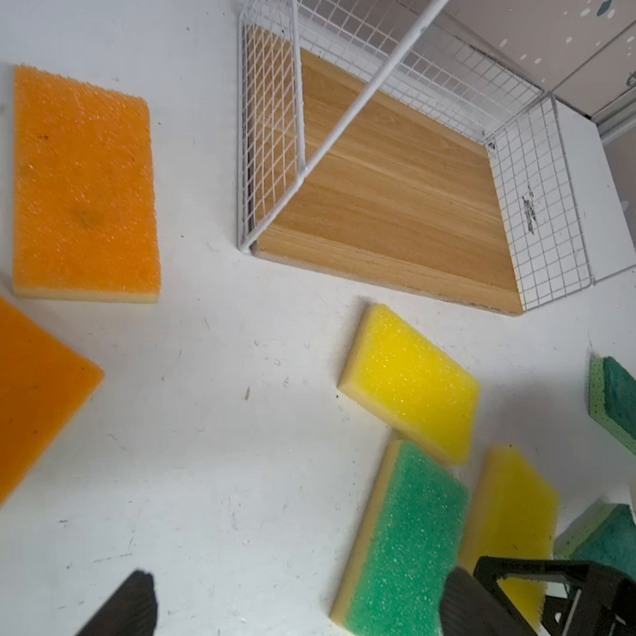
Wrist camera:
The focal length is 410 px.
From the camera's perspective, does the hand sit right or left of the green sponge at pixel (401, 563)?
left
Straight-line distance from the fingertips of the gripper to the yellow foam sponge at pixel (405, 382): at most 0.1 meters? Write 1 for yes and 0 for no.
0
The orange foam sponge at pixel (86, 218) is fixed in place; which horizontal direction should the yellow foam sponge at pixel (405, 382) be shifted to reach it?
left
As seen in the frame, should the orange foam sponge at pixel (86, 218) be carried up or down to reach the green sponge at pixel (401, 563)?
down
